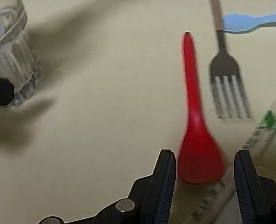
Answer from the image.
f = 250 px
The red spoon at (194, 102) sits 165 mm from the camera.
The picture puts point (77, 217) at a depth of 138 mm.
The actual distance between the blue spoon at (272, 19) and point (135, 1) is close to 153 mm.
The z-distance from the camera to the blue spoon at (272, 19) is 196 mm.
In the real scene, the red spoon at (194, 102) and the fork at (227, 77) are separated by 34 mm, point to point.
